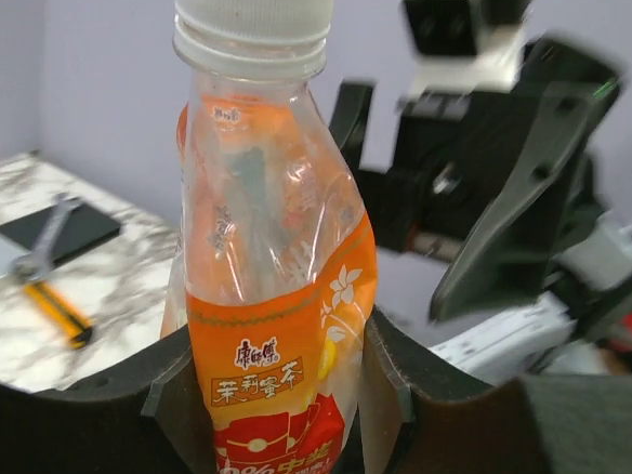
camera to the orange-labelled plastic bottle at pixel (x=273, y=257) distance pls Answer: ~90 mm
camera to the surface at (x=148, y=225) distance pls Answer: ~787 mm
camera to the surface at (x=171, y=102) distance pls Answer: ~756 mm
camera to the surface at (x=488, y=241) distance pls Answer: ~173 mm
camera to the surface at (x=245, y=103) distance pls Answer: ~88 mm
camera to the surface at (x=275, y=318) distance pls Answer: ~89 mm
